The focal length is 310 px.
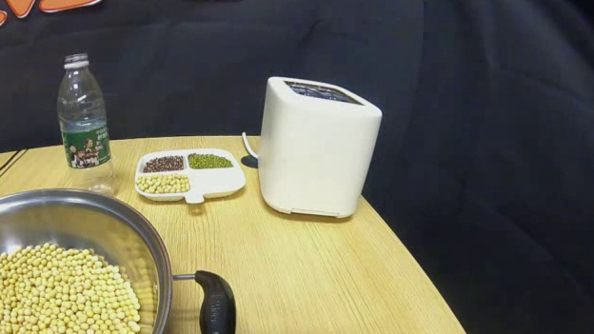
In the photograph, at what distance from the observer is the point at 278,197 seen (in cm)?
35.9

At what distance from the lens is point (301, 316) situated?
0.23 metres

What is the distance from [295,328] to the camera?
21.4 centimetres

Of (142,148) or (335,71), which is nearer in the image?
(142,148)

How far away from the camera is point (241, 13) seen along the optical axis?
60.1 cm

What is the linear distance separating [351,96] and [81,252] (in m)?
0.38

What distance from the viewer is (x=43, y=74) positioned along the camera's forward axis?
0.47 meters

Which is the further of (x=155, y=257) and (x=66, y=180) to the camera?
(x=66, y=180)

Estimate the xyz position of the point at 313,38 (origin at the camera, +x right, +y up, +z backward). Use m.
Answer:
(0.062, 0.353, -0.681)

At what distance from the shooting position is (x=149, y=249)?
18.2 centimetres

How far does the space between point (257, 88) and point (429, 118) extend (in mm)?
435

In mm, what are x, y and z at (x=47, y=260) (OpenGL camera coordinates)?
(-227, -89, -197)

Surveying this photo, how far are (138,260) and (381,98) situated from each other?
0.73 m

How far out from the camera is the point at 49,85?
48.4 cm

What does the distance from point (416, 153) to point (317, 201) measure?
1.689 feet

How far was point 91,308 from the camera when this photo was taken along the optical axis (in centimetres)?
16.9

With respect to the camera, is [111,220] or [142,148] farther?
[142,148]

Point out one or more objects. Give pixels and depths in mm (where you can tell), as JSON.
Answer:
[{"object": "white appliance", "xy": [315, 147], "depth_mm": 333}, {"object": "wooden table", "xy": [363, 327], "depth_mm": 227}, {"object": "water bottle", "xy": [84, 118]}]
